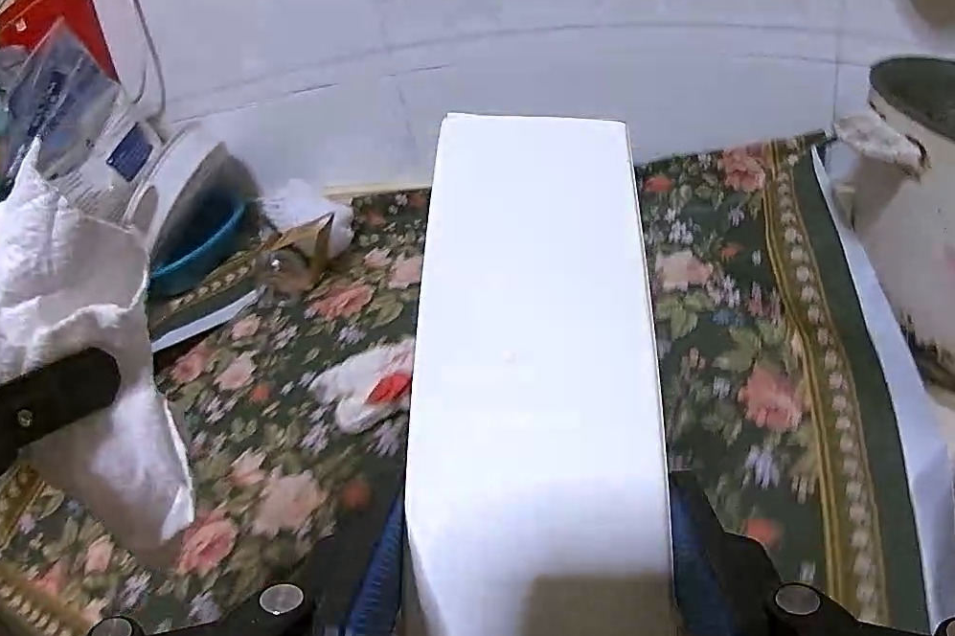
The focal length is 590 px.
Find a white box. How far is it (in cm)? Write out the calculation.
Position in the image: (538, 397)
Edges: (407, 459), (666, 453)
Size in pixels = √((666 - 407)² + (459 - 453)²) = 259 px
Actual size ≈ 5.0 cm
Depth = focal length · actual size / size in pixels = 590 · 5.0 / 259 = 11.4 cm
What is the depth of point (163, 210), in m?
0.531
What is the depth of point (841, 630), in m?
0.066
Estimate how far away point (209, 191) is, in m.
0.593
